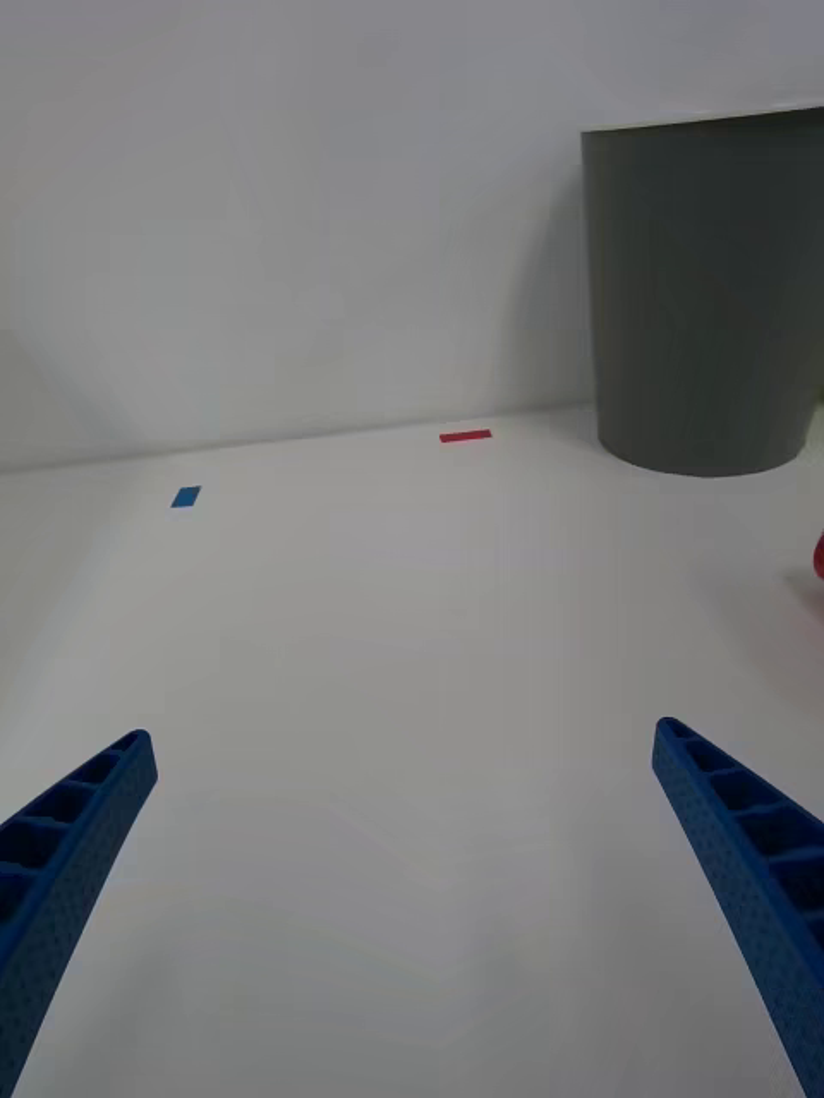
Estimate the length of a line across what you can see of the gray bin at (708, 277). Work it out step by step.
True span ≈ 23.2 cm
Edges: (702, 120), (723, 475)
Span in the image = √((723 − 702)² + (475 − 120)²) = 356 px
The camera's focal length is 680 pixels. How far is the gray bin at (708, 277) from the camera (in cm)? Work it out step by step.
Distance = focal length × true span ÷ span in the image = 680 × 23.2 ÷ 356 = 44.3 cm
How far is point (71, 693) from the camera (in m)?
0.355
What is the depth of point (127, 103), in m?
0.492
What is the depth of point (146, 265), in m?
0.554
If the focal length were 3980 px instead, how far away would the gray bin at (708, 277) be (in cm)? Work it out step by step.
Distance = focal length × true span ÷ span in the image = 3980 × 23.2 ÷ 356 = 259.4 cm
